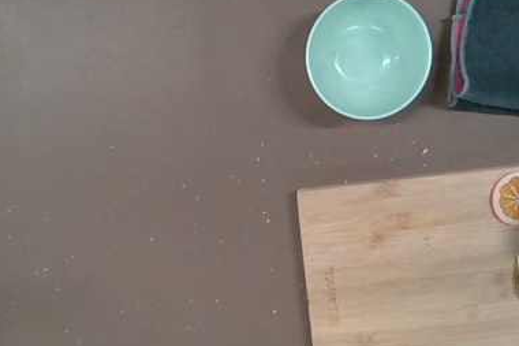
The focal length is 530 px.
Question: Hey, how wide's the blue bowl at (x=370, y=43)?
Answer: Approx. 12.0 centimeters.

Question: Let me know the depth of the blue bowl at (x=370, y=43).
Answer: Approx. 53.8 centimeters.

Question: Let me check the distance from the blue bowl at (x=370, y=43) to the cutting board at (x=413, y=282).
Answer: Approx. 26.0 centimeters.

